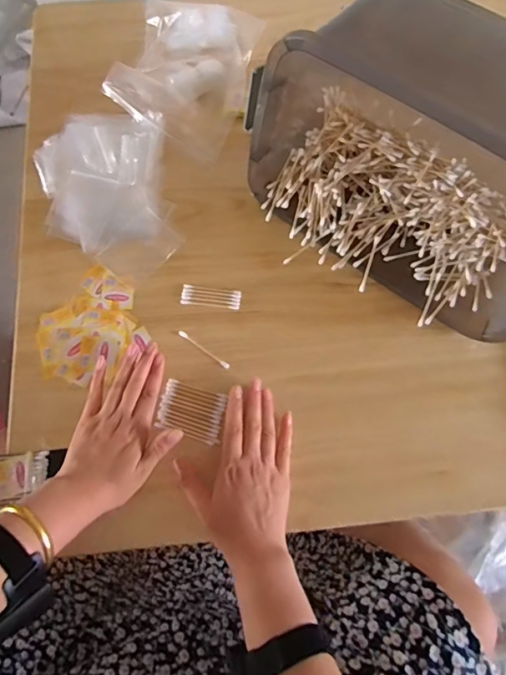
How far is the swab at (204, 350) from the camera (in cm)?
56.4
